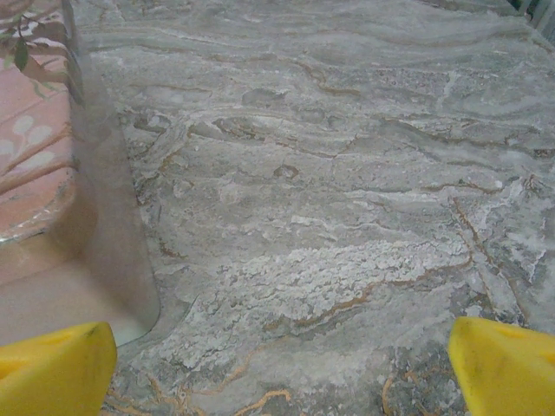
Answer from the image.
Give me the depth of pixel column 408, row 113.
It's roughly 9.3 inches from the lens.
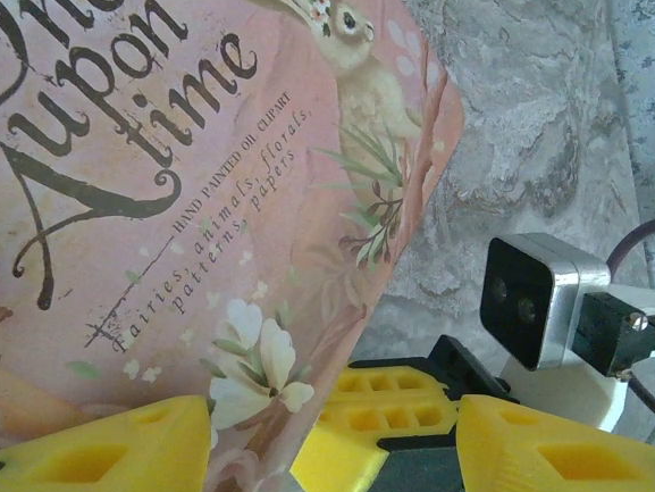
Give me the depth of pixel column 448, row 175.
It's roughly 11.6 inches from the lens.
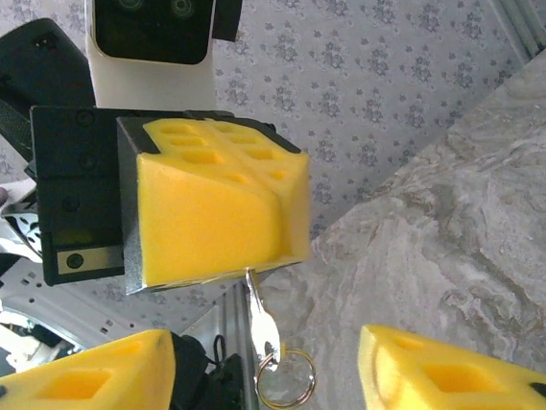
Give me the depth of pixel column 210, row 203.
It's roughly 3.4 inches from the lens.
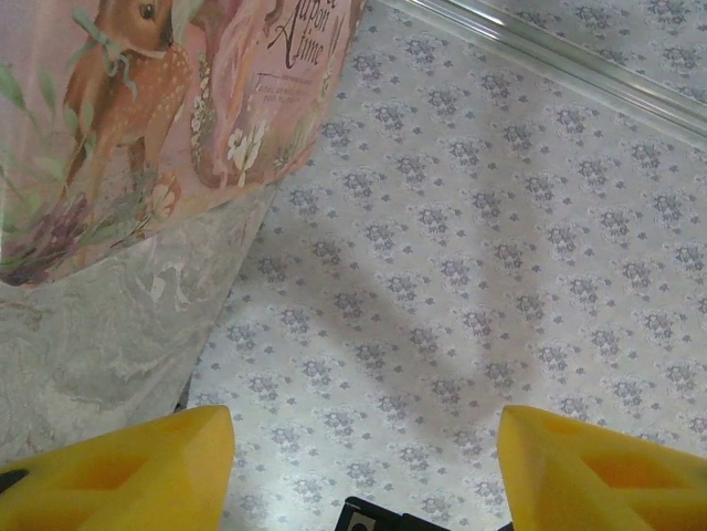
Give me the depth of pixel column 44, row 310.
It's roughly 9.6 inches from the lens.
